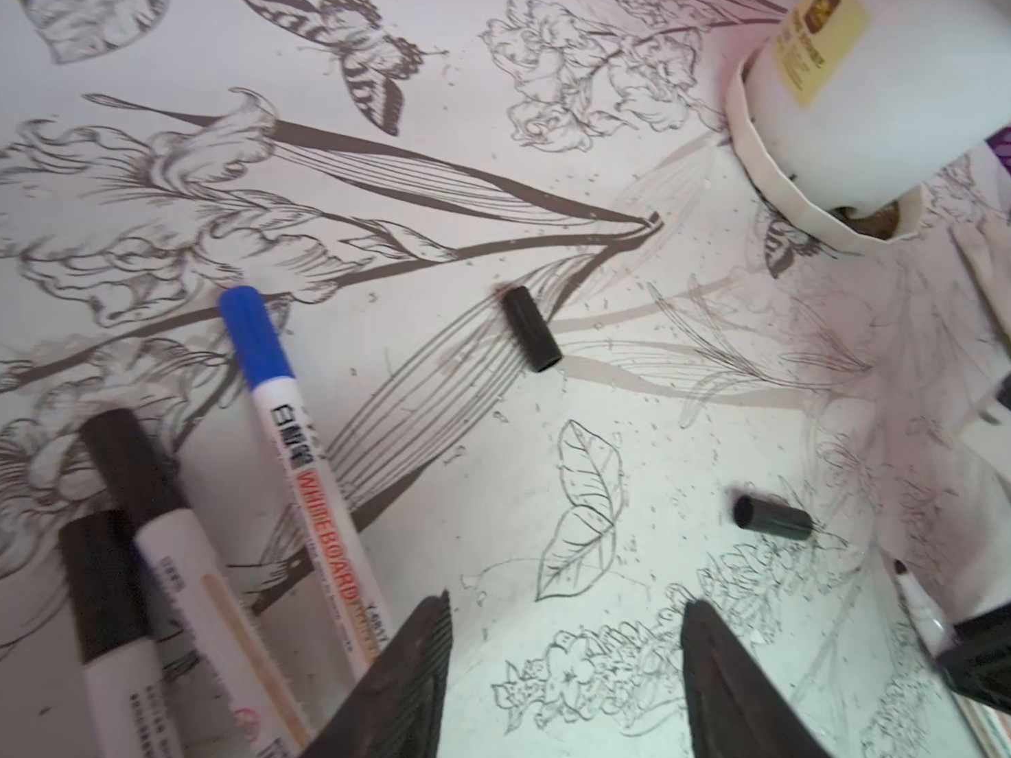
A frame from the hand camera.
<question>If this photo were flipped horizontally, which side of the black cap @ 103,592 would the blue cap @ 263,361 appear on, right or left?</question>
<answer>left</answer>
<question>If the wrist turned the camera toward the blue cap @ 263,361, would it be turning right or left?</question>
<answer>left</answer>
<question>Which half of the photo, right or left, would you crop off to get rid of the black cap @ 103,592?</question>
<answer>left</answer>
